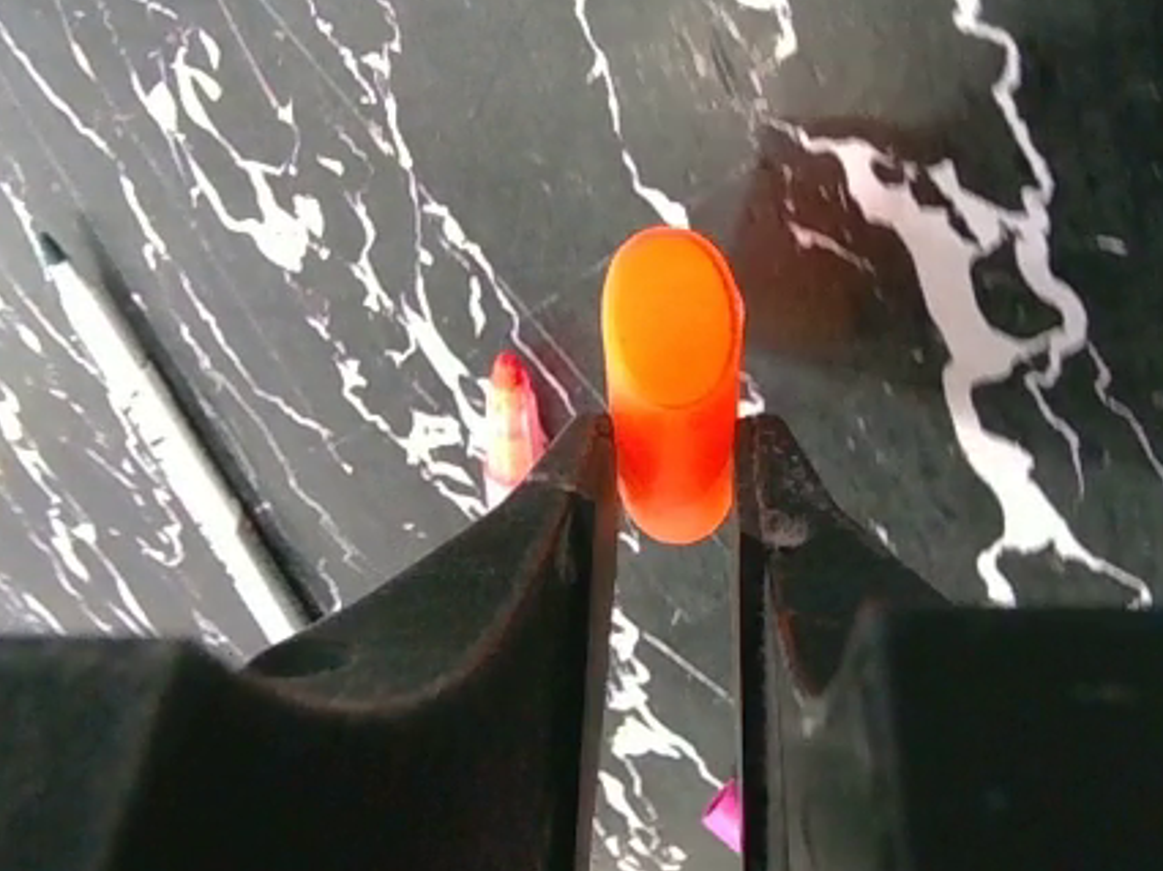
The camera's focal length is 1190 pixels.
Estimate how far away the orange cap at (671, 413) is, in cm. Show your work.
Real size ~ 3.5 cm
Edges: (671, 227), (671, 541)
Size in the image = 541 - 227 = 314 px
Distance from the camera = focal length * real size / size in the image = 1190 * 3.5 / 314 = 13.3 cm
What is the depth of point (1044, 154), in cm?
12.4
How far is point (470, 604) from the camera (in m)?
0.084
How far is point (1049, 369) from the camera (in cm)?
14.0
